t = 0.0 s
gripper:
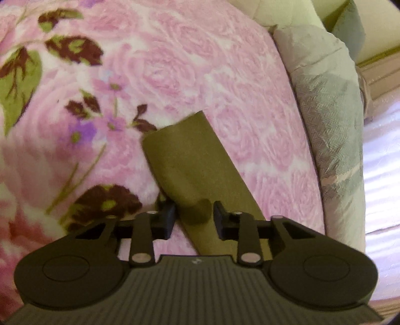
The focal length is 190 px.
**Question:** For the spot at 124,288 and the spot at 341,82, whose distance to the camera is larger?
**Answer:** The spot at 341,82.

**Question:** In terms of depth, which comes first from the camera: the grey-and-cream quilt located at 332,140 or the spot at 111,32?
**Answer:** The spot at 111,32.

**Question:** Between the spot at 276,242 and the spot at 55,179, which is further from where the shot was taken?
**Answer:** The spot at 55,179.

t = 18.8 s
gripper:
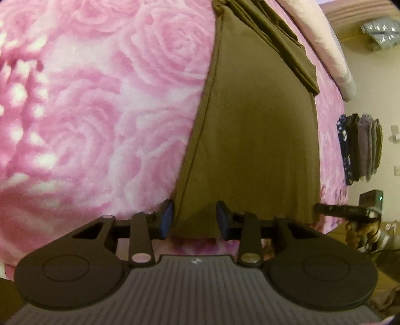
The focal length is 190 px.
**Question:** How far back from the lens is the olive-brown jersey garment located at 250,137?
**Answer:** 21.7 cm.

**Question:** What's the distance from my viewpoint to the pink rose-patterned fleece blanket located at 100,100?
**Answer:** 12.5 cm.

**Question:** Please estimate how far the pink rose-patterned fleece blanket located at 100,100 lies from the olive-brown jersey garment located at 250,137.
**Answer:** 16.8 cm.

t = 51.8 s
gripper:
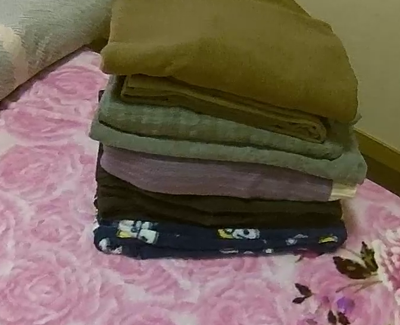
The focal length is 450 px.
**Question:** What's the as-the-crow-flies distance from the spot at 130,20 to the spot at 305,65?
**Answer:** 19.9 cm.

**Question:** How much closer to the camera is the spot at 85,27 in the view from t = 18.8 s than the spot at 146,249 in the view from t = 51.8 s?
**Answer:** 48.4 cm.

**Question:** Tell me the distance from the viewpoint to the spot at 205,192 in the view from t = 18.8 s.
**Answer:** 17.3 cm.

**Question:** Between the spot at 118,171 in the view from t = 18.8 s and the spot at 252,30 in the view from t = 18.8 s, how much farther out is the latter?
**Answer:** 12.0 cm.

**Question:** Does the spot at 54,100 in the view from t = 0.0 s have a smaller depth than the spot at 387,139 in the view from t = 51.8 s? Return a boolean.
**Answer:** True

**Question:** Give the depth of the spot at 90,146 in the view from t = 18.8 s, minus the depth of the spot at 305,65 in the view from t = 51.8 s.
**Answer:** -35.9 cm.

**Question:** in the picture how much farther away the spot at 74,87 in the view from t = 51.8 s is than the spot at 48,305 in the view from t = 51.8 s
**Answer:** 31.7 cm.

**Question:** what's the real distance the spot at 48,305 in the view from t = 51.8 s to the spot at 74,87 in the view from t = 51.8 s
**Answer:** 46.4 cm.

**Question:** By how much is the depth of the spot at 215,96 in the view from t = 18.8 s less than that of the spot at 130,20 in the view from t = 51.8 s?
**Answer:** 29.7 cm.

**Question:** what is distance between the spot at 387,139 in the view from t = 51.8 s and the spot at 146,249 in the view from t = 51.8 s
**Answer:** 131.8 cm.

